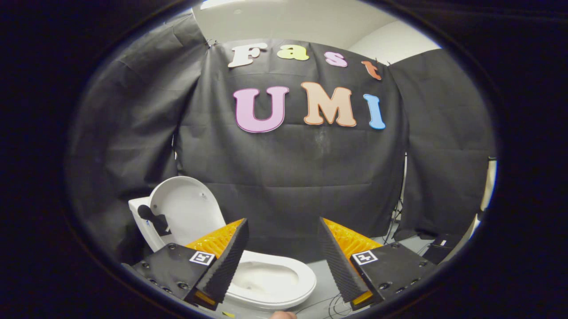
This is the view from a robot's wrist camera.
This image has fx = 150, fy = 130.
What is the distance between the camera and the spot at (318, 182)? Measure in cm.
72.7 centimeters.
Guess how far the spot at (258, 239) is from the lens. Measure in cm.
71.8 centimeters.
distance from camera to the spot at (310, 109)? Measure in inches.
27.5 inches.
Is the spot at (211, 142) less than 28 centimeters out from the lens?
No.
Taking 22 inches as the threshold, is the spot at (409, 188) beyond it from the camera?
Yes.
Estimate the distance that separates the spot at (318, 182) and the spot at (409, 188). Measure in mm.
788 millimeters.
